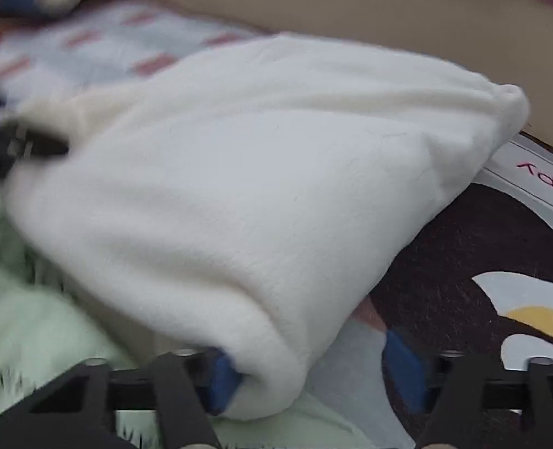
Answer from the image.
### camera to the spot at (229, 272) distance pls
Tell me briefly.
Approximately 6.1 inches.

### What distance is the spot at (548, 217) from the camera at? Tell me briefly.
12.3 inches or so.

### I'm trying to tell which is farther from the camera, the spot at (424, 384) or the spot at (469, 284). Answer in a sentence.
The spot at (469, 284) is the more distant one.

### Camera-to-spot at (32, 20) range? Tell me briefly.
Looks like 25.8 inches.

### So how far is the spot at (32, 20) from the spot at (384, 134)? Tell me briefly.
Estimated: 31.7 inches.

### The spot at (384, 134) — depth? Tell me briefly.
Maybe 8.4 inches.

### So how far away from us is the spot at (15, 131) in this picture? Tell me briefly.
Depth: 8.0 inches.

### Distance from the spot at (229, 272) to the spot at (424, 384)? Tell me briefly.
~3.4 inches

